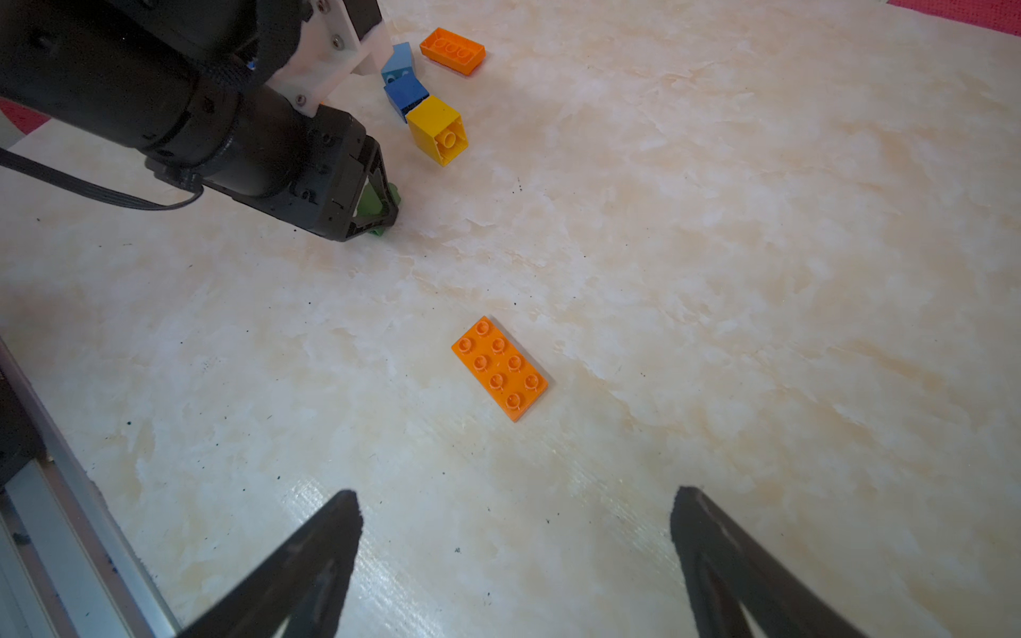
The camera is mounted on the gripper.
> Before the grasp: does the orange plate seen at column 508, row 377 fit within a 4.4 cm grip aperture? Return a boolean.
True
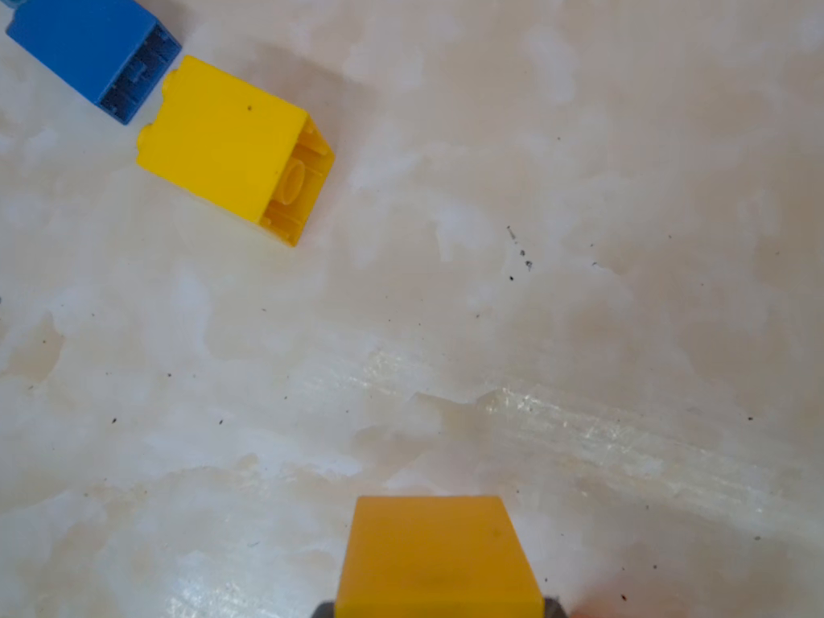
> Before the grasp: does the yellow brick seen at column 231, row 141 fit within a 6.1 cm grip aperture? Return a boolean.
True
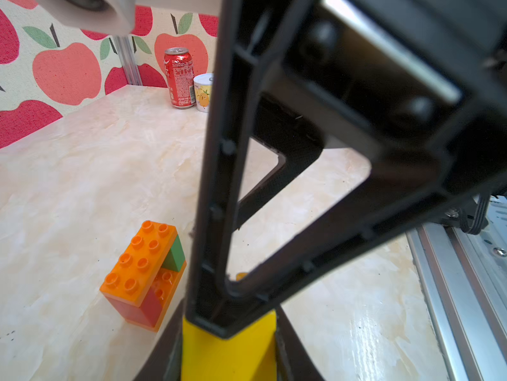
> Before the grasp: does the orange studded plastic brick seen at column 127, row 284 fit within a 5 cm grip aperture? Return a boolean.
True
